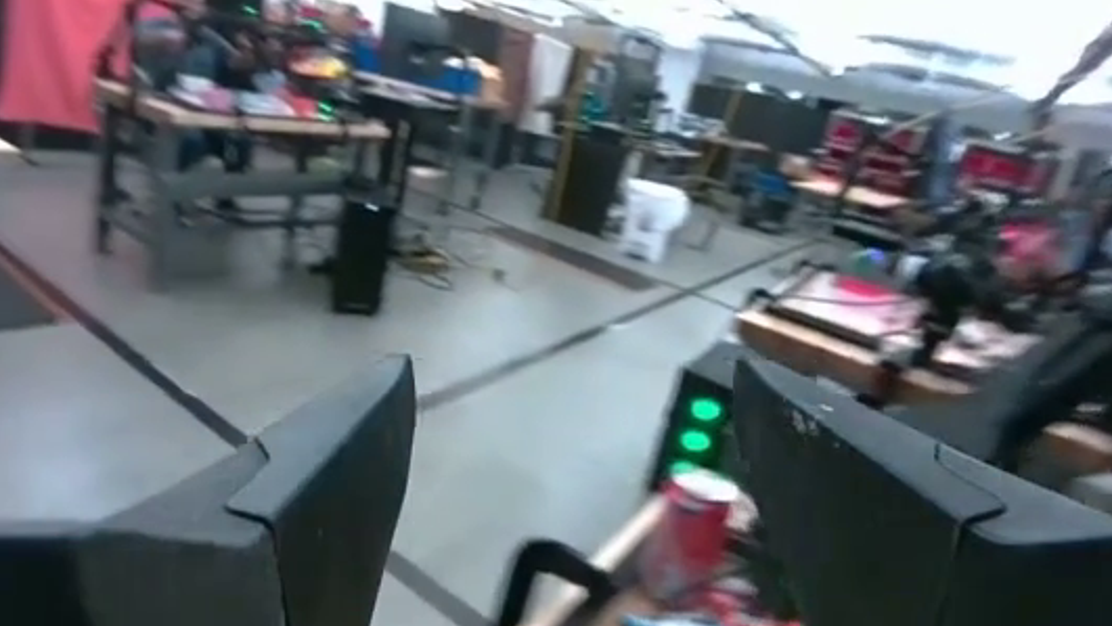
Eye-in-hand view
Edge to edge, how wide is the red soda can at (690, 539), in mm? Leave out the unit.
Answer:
65
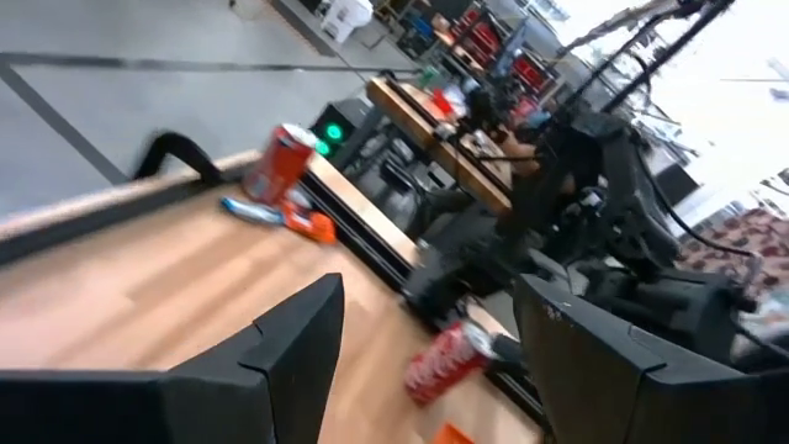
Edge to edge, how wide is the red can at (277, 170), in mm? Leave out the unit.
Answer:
61
